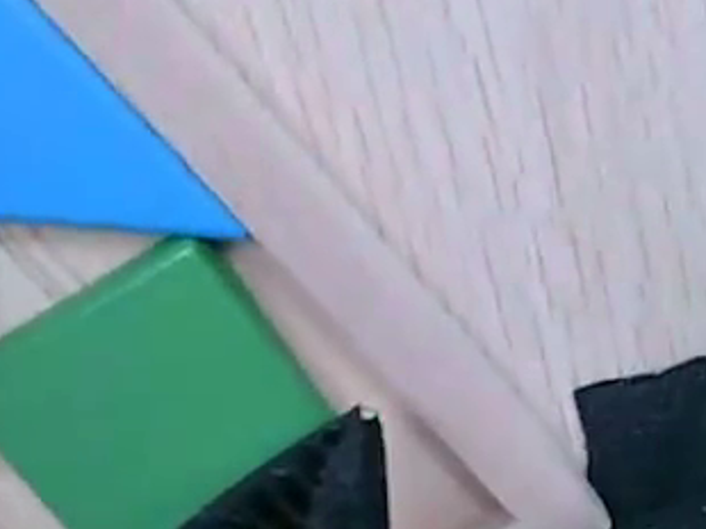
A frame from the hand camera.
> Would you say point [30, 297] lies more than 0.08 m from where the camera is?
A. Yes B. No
A
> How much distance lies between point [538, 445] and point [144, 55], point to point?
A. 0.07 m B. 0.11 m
A
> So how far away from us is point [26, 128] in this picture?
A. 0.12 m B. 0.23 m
A
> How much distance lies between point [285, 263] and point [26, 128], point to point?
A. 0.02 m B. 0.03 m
B
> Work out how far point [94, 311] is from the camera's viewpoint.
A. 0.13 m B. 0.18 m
A
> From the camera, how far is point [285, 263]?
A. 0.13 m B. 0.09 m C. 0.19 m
A
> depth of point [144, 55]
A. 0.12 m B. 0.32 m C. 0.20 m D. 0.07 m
A
